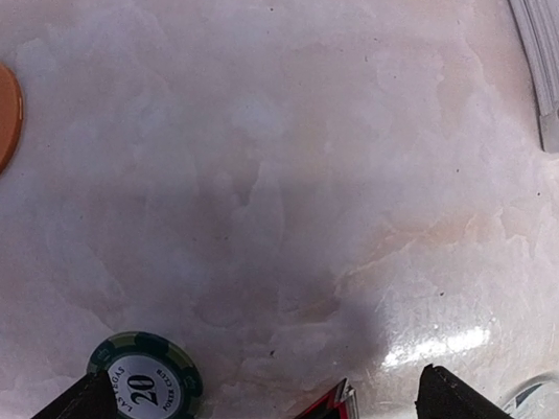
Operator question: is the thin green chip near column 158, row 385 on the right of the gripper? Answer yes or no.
no
